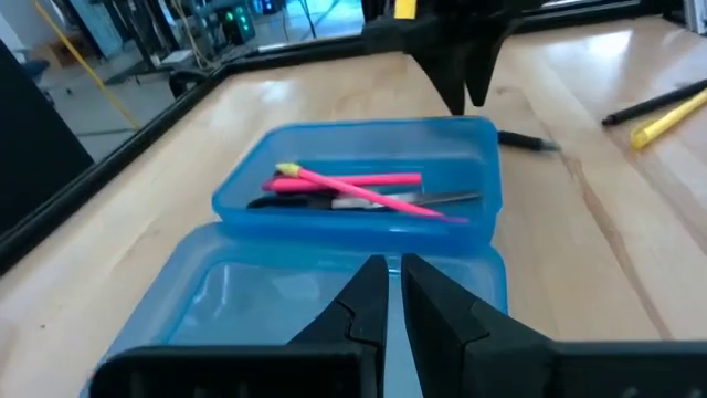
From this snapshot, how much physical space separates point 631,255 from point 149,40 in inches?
193.07

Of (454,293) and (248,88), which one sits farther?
(248,88)

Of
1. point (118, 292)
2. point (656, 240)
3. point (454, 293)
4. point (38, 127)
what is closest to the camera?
point (454, 293)

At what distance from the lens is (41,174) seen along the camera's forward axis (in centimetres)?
189.4

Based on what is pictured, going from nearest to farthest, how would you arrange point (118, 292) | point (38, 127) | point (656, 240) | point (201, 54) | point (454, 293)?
point (454, 293) → point (656, 240) → point (118, 292) → point (38, 127) → point (201, 54)

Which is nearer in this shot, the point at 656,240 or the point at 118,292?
the point at 656,240

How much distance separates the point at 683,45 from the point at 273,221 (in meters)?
0.538

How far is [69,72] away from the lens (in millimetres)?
4772

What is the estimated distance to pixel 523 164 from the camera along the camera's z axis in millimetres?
313

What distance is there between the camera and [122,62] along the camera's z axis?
4.545 m

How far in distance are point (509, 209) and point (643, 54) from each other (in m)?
0.346

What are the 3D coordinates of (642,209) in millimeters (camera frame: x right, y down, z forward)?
(200, 4, 248)

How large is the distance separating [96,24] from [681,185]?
19.382ft

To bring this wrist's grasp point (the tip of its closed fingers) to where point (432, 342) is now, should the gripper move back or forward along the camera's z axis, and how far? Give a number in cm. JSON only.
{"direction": "back", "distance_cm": 3.4}

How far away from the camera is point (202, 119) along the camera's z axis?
542 mm

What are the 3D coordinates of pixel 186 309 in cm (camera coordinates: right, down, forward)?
(-11.6, 7.2, 24.3)

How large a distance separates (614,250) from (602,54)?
0.360m

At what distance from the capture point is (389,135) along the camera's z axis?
0.341 m

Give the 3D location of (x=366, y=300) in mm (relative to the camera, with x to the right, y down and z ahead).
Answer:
(2, 20, 75)

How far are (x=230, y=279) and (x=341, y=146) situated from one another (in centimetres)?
16.9

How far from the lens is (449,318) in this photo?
6.7 centimetres

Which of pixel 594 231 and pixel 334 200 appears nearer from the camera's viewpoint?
pixel 594 231

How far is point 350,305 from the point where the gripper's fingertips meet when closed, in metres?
0.039

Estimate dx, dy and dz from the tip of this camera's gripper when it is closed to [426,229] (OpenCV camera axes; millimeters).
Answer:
(34, -3, 113)

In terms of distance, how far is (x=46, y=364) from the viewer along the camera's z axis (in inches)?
9.34

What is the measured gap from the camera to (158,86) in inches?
149.95

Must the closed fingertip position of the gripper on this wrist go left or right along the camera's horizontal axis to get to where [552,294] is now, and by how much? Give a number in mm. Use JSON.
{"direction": "right", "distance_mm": 106}
